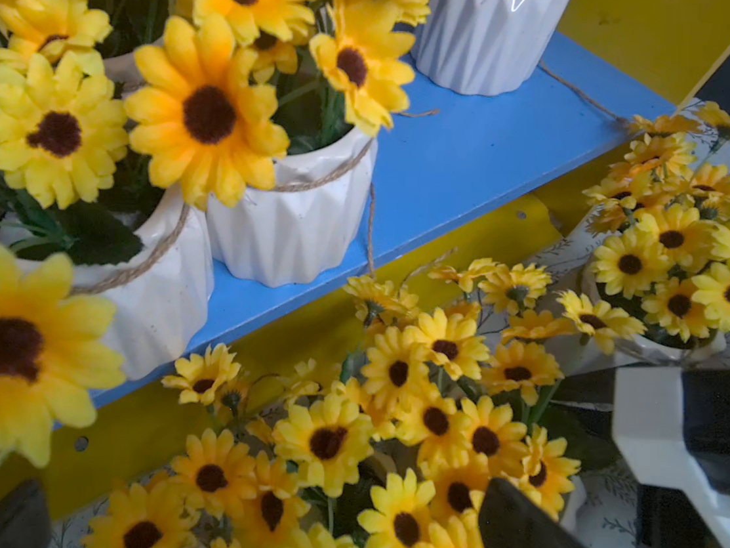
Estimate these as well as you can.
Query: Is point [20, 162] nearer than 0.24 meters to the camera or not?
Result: yes
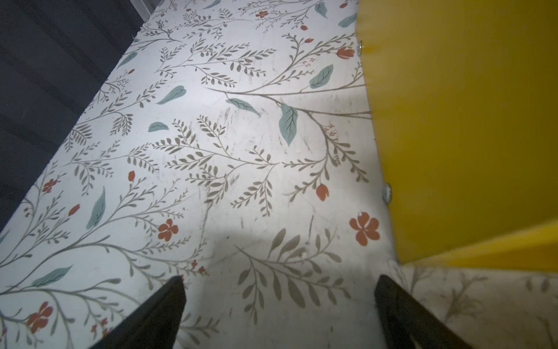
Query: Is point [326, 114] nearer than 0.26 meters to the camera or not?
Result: yes
